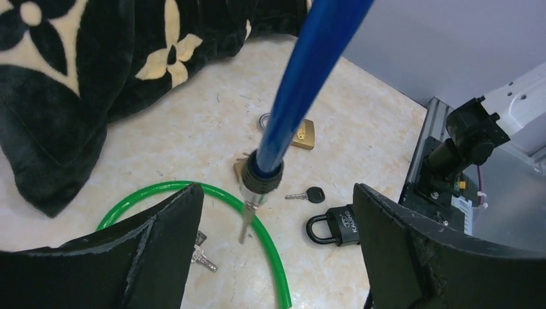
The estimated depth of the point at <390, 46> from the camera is 75.5 centimeters.
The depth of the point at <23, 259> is 4.4 centimeters.
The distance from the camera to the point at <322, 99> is 60.0 centimeters.
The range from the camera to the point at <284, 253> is 35.2 centimeters.
